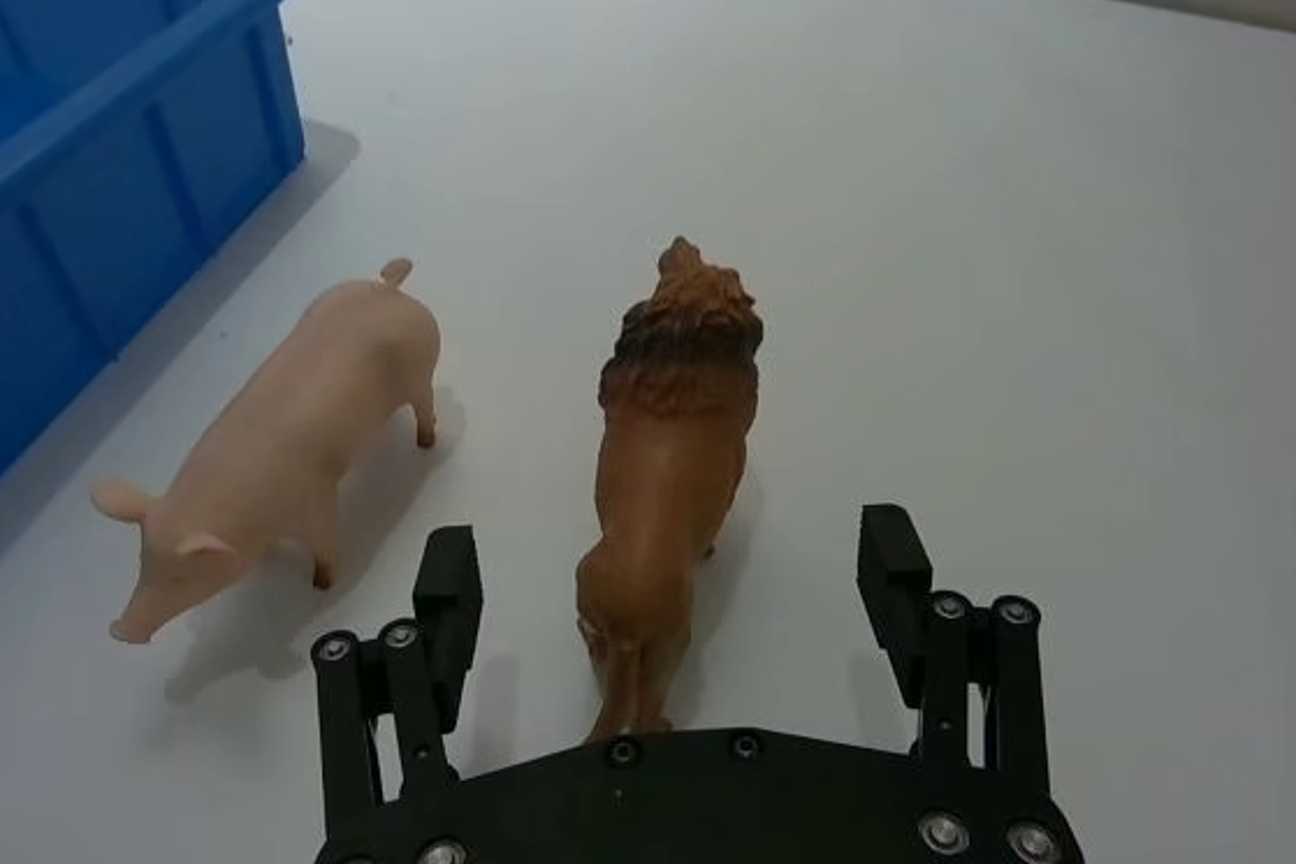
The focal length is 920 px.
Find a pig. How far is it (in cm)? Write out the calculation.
Location: (302, 450)
Endpoints: (112, 625), (439, 340)
Size in pixels = √((439 − 112)² + (625 − 340)²) = 434 px
Real size ≈ 8.7 cm
Depth = focal length × real size / size in pixels = 920 × 8.7 / 434 = 18.4 cm
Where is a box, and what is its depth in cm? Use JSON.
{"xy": [117, 100], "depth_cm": 22.0}
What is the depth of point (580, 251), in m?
0.299
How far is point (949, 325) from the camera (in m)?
0.285
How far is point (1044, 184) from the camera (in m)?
0.341
